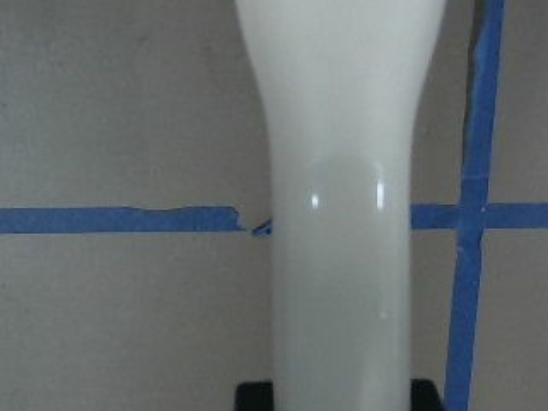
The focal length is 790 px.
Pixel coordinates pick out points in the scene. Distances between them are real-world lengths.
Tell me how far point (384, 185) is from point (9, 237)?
0.648 feet

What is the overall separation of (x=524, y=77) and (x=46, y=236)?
0.177m

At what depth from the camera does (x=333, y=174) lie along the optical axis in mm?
127

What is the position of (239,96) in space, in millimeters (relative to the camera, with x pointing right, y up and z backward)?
(-12, 37, -267)

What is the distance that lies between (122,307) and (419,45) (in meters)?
0.202

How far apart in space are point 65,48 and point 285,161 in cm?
15.5

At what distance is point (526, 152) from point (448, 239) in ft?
0.138

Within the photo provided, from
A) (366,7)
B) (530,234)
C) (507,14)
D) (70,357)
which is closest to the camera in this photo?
(366,7)

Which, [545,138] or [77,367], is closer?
[545,138]

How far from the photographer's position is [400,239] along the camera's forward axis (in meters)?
0.132

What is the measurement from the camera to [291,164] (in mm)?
130

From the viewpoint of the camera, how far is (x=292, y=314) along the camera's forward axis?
13.3cm

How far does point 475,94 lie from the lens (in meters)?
0.266

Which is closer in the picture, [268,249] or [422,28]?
[422,28]

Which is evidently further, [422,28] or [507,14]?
[507,14]

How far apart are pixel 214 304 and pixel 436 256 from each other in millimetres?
84

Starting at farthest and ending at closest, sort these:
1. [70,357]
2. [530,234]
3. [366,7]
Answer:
[70,357] → [530,234] → [366,7]

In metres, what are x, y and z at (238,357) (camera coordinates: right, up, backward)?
(-0.014, -0.058, -0.310)

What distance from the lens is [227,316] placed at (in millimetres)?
302

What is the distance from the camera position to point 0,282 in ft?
0.973

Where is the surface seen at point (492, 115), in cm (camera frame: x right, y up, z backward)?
(7.5, 3.1, -26.9)

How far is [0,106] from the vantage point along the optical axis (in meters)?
0.268

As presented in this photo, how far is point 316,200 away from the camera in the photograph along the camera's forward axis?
12.8 centimetres
